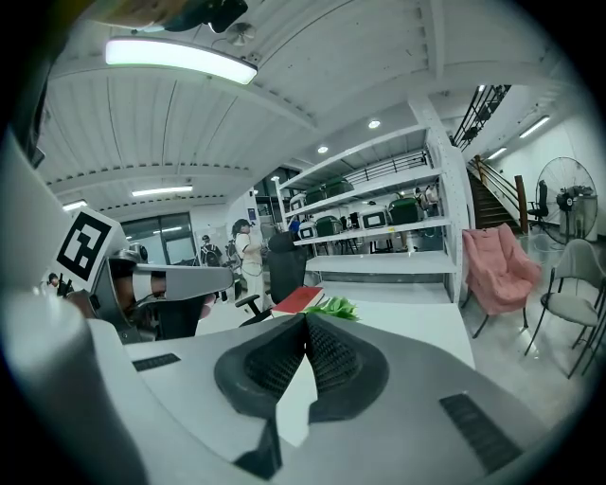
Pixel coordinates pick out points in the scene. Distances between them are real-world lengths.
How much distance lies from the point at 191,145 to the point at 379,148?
106.51 inches

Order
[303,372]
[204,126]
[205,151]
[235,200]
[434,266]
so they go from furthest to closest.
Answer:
[235,200]
[205,151]
[204,126]
[434,266]
[303,372]

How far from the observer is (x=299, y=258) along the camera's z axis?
1150 millimetres

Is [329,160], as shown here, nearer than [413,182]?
No

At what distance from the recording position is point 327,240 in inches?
68.04

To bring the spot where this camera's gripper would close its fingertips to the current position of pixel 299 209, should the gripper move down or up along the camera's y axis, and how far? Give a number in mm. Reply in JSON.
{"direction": "up", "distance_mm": 505}

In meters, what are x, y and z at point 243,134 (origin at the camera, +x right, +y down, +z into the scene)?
(-1.007, -1.812, 1.938)

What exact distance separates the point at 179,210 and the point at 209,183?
1407 mm

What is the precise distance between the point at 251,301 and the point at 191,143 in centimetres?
252.3

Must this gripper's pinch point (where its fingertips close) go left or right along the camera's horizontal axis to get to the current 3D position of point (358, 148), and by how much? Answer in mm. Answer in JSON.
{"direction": "right", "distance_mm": 552}

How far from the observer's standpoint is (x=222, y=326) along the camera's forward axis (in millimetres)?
2006

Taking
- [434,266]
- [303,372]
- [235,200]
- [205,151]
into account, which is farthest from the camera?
[235,200]

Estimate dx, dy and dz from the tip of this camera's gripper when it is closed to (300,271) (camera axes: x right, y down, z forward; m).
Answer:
(-0.024, 0.174, 1.023)

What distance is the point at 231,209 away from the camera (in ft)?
15.203

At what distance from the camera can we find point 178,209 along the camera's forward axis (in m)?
3.322

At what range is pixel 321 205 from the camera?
1679 millimetres

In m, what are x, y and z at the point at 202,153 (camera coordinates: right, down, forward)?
(-1.841, -1.606, 2.009)

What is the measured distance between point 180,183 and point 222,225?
76.12 inches

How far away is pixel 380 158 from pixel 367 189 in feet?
2.284

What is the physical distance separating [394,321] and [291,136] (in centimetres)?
309.1

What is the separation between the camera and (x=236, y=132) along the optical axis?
1.830 m

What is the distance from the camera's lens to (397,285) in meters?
1.791

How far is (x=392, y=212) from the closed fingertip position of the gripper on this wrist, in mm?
1531

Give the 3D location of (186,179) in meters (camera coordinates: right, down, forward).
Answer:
(-2.661, -1.430, 2.523)

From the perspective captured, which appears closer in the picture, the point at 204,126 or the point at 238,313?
the point at 204,126

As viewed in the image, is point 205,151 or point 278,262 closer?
point 278,262

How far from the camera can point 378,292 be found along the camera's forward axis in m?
1.815
